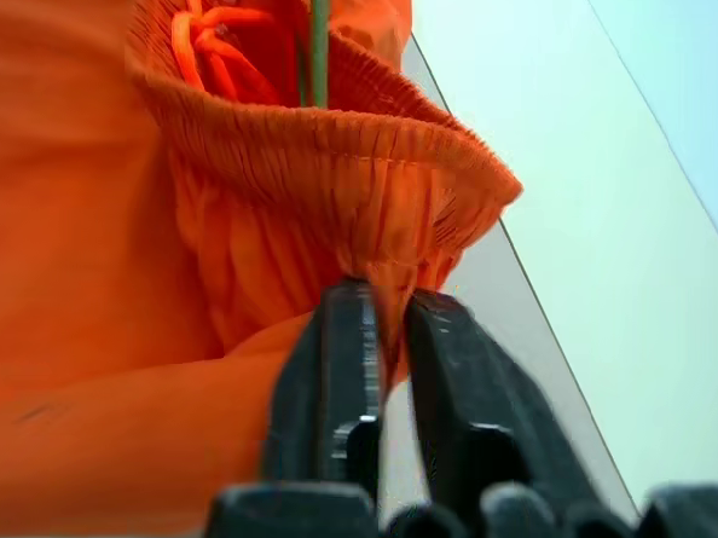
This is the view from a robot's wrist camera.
Find the distance between pixel column 68, row 217 and the camera.
a) 13 in
b) 7 in
Answer:
b
Find the distance between pixel column 109, row 134 and the camera.
a) 8 in
b) 13 in
Answer:
a
Find the distance between pixel column 219, row 217 and the camera.
a) 5 in
b) 3 in
c) 2 in
d) 9 in
Answer:
a
Find the distance between pixel column 260, row 207 and the camera.
a) 8 in
b) 13 in
c) 3 in
d) 5 in
Answer:
d
Find the distance between pixel column 225, row 46 and the camera.
a) 1 in
b) 12 in
c) 6 in
d) 3 in
Answer:
c
Find the distance between pixel column 111, row 132 and the camera.
a) 21 in
b) 13 in
c) 8 in
Answer:
c
What is the depth value of pixel column 342, row 354? Use inches. A rough figure will do.
Answer:
3 in
